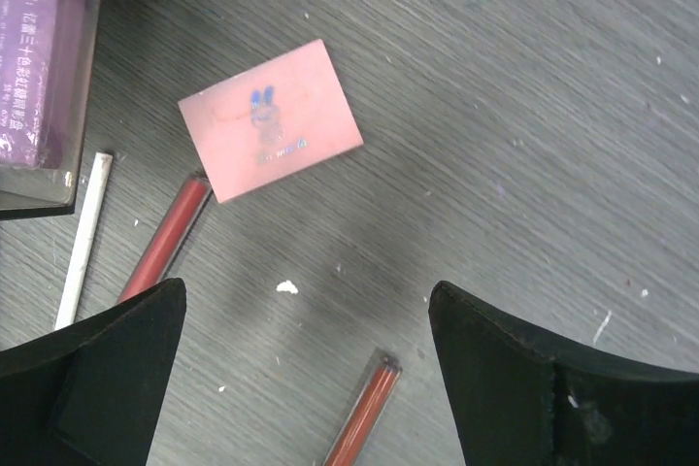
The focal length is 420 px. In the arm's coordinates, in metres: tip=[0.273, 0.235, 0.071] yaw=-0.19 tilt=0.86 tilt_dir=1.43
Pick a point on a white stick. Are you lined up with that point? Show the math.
White stick: pixel (84, 237)
Where the gripper would land if it went straight down: (313, 272)
Offset right in the picture ~ -0.115 m
Offset up in the picture ~ 0.018 m
Picture right, in the arm's axes = (cos(yaw), sin(yaw)) = (cos(-0.19), sin(-0.19)) = (0.982, -0.189)
Picture up, in the arm's axes = (-sin(yaw), cos(yaw)) = (0.189, 0.982)
Move = offset right * picture right + offset up * picture up = -0.115 * (0.982, -0.189) + 0.018 * (0.189, 0.982) = (-0.110, 0.039) m
New position = tip + move = (0.273, 0.235) + (-0.110, 0.039) = (0.163, 0.274) m
Distance to move = sqrt((-0.110)**2 + 0.039**2) = 0.117 m
Lined up (within 0.02 m)? 0.117 >= 0.02, so no
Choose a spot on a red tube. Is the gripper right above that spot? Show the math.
Red tube: pixel (195, 191)
Where the gripper would land if it went straight down: (313, 272)
Offset right in the picture ~ -0.055 m
Offset up in the picture ~ 0.039 m
Picture right, in the arm's axes = (cos(yaw), sin(yaw)) = (cos(-0.19), sin(-0.19)) = (0.982, -0.189)
Picture up, in the arm's axes = (-sin(yaw), cos(yaw)) = (0.189, 0.982)
Move = offset right * picture right + offset up * picture up = -0.055 * (0.982, -0.189) + 0.039 * (0.189, 0.982) = (-0.047, 0.049) m
New position = tip + move = (0.273, 0.235) + (-0.047, 0.049) = (0.226, 0.284) m
Distance to move = sqrt((-0.047)**2 + 0.049**2) = 0.068 m
Lined up (within 0.02 m)? 0.068 >= 0.02, so no
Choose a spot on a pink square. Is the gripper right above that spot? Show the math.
Pink square: pixel (270, 120)
Where the gripper would land if it went straight down: (313, 272)
Offset right in the picture ~ -0.019 m
Offset up in the picture ~ 0.071 m
Picture right, in the arm's axes = (cos(yaw), sin(yaw)) = (cos(-0.19), sin(-0.19)) = (0.982, -0.189)
Picture up, in the arm's axes = (-sin(yaw), cos(yaw)) = (0.189, 0.982)
Move = offset right * picture right + offset up * picture up = -0.019 * (0.982, -0.189) + 0.071 * (0.189, 0.982) = (-0.005, 0.073) m
New position = tip + move = (0.273, 0.235) + (-0.005, 0.073) = (0.268, 0.308) m
Distance to move = sqrt((-0.005)**2 + 0.073**2) = 0.073 m
Lined up (within 0.02 m)? 0.073 >= 0.02, so no
